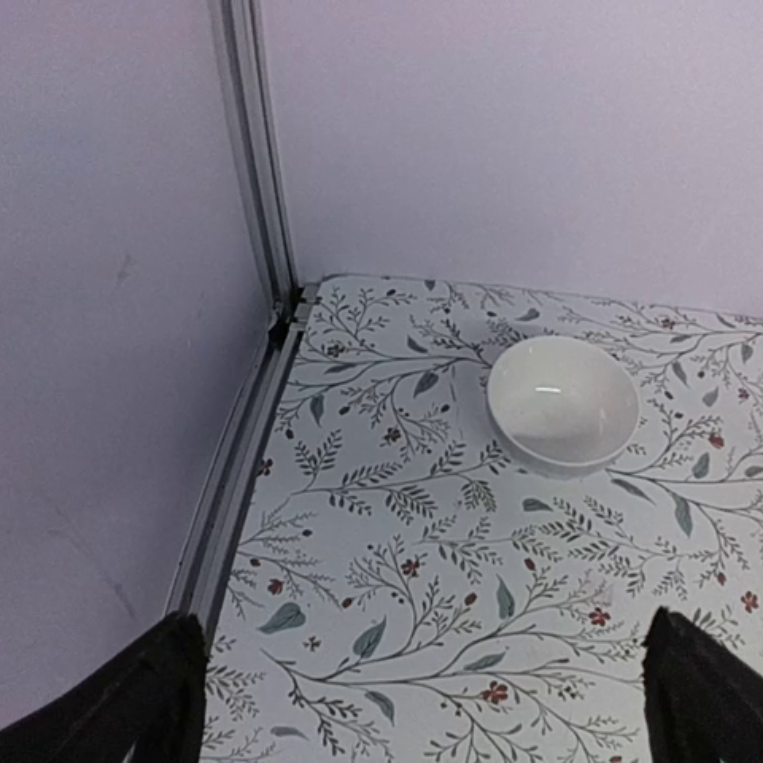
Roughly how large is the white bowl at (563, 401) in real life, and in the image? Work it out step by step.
True size ≈ 11.4 cm
Edges: (488, 406), (638, 406)
Size in the image = 638 - 488 = 150 px
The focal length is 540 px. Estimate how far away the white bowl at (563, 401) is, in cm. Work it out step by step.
Depth = focal length · true size / size in the image = 540 · 11.4 / 150 = 41.0 cm
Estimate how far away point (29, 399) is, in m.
0.23
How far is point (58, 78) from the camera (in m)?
0.21
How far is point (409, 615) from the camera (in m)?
0.34
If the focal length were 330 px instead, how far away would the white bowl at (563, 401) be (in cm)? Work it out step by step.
Depth = focal length · true size / size in the image = 330 · 11.4 / 150 = 25.1 cm
